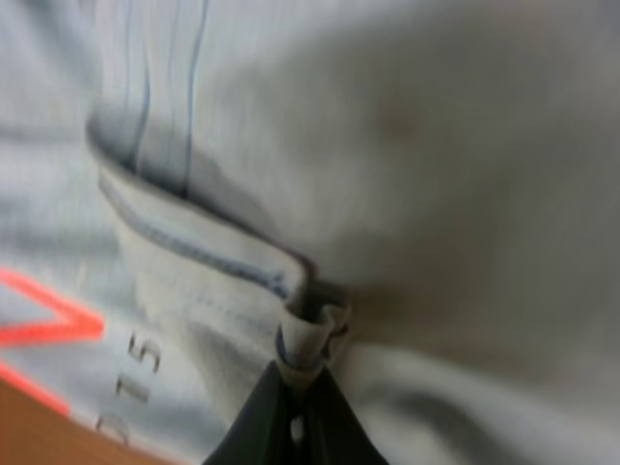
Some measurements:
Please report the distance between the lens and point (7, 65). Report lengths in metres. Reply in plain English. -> From the viewpoint of this photo, point (7, 65) is 0.131 m away.
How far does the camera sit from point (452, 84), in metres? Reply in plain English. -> In camera coordinates, point (452, 84) has a depth of 0.096 m.
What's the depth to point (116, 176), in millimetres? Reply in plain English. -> The range from the camera to point (116, 176) is 127 mm.
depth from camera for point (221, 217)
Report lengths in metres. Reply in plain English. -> The distance between the lens and point (221, 217) is 0.122 m.
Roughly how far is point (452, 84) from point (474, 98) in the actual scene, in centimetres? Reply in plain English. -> In the real scene, point (452, 84) and point (474, 98) are separated by 0.6 cm, point to point.
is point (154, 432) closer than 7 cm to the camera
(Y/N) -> N
